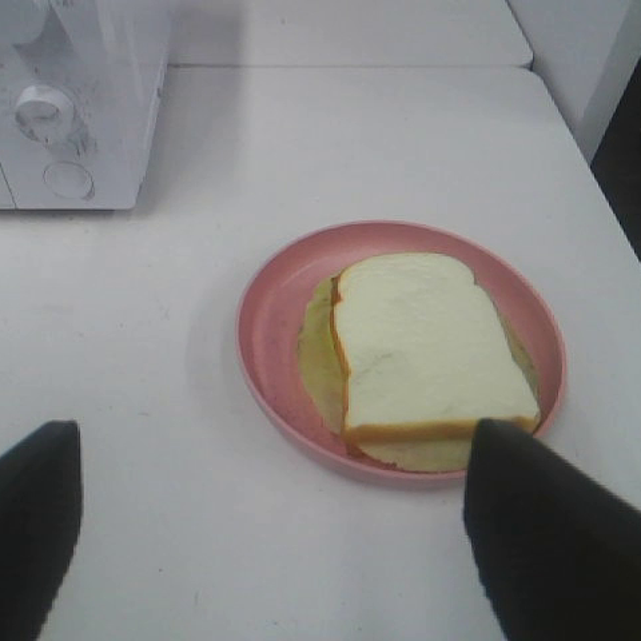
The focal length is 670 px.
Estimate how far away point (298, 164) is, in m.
0.59
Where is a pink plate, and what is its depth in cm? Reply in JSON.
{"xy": [271, 310], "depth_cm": 46.2}
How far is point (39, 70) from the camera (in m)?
0.43
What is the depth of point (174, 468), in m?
0.40
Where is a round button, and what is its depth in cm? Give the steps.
Location: (67, 179)
Endpoints: (44, 178), (93, 182)
Span in the image = sqrt((93 - 44)**2 + (182 - 178)**2) = 49 px
Real span ~ 3.6 cm
Depth = focal length * real span / span in the image = 670 * 3.6 / 49 = 49.2 cm
